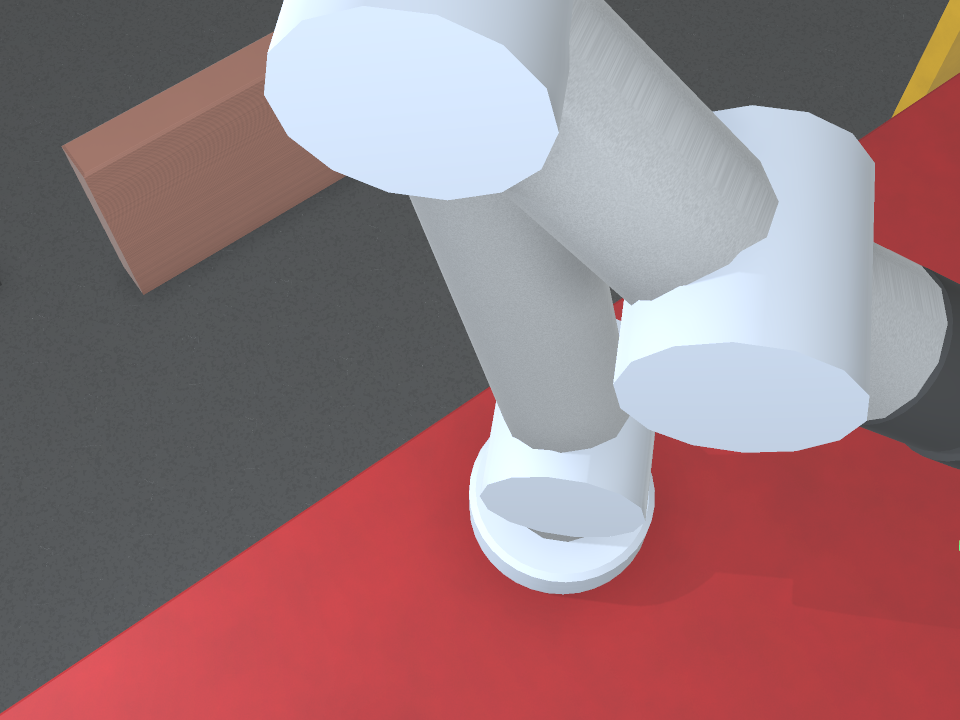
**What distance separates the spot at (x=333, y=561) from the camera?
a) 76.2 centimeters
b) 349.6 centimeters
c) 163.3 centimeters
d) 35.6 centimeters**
a

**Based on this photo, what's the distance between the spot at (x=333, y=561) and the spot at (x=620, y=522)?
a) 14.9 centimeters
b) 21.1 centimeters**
b

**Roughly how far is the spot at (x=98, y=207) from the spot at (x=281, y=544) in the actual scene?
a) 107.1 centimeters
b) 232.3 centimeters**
a

